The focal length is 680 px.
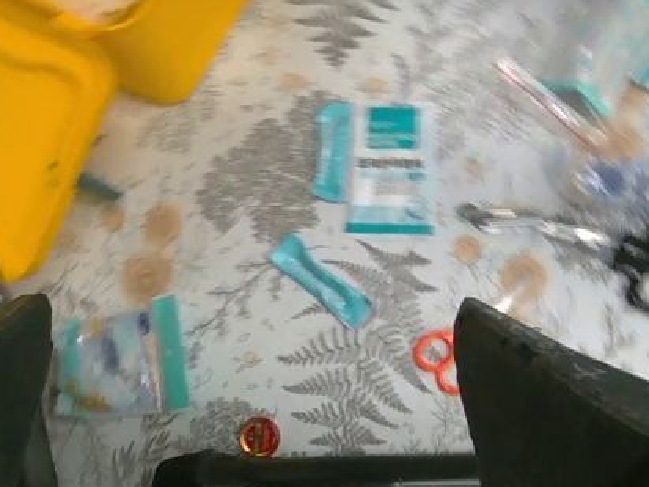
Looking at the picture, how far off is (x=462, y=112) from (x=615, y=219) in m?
0.121

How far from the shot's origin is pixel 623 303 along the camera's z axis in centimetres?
44.5

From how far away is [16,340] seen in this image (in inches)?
4.83

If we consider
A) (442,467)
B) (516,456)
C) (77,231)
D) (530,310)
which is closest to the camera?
(516,456)

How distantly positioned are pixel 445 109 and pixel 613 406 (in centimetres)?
41.1

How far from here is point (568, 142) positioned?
1.536ft

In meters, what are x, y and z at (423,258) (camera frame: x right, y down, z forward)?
(0.065, 0.010, 0.461)

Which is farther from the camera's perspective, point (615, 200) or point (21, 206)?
point (615, 200)

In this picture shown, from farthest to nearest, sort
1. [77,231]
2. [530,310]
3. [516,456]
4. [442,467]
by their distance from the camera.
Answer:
[77,231] > [530,310] > [442,467] > [516,456]

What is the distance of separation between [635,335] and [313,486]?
220 millimetres

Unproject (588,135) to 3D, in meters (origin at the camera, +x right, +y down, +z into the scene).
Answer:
(0.174, -0.072, 0.465)

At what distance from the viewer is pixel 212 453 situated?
418 mm

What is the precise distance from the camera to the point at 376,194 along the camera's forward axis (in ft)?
1.546

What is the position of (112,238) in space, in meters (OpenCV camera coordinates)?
(-0.156, -0.004, 0.484)

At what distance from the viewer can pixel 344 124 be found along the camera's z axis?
484 millimetres

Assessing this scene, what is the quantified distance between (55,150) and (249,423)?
21.5 centimetres

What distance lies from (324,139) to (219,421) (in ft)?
0.683

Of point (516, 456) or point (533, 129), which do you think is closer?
point (516, 456)

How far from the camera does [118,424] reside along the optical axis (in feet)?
1.491

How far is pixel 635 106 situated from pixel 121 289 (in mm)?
375

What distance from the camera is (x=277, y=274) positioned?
1.534 ft

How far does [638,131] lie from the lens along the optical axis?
46.7cm
